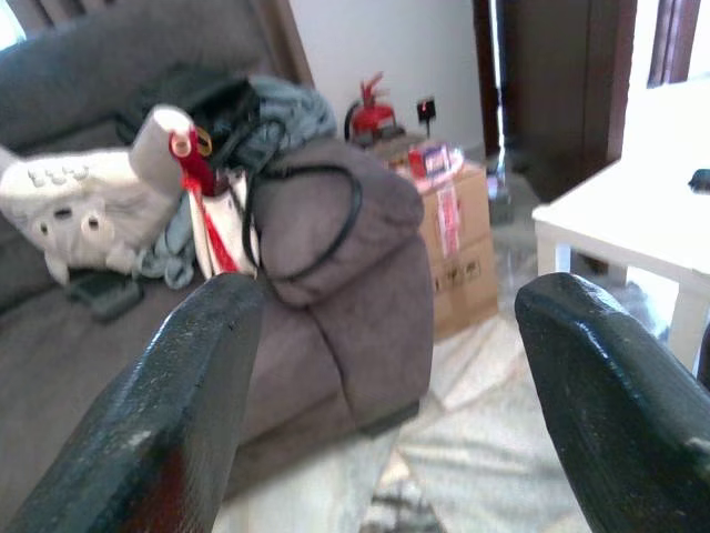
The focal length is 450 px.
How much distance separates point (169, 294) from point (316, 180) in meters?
0.355

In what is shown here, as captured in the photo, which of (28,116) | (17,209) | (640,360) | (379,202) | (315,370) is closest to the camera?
(640,360)

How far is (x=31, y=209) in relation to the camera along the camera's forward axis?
2.924 ft

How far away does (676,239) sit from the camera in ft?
2.609

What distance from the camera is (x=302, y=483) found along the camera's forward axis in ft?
3.224

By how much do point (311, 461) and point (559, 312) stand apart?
41.10 inches

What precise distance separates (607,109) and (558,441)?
1154mm

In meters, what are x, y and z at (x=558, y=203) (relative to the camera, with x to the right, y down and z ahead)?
(0.448, -0.142, 0.985)

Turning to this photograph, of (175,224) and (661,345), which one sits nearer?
(661,345)

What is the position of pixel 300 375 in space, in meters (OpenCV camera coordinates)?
(-0.099, 0.190, 0.786)

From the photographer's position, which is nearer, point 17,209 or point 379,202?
point 379,202

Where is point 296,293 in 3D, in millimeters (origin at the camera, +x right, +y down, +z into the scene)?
(-97, 42, 725)

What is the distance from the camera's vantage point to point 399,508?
89.1cm

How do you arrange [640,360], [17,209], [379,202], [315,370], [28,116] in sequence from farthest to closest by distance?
[28,116] → [17,209] → [315,370] → [379,202] → [640,360]

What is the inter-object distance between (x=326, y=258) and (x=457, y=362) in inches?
23.68

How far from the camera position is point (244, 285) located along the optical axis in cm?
9.3

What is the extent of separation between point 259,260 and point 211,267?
9.6cm

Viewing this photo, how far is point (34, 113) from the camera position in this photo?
1011 mm

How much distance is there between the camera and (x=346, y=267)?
71.3 centimetres

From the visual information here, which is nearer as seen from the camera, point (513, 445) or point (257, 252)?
point (257, 252)

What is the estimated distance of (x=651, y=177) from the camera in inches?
38.41

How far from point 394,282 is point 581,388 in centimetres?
73.7

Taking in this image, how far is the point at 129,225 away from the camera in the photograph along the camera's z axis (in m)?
0.873
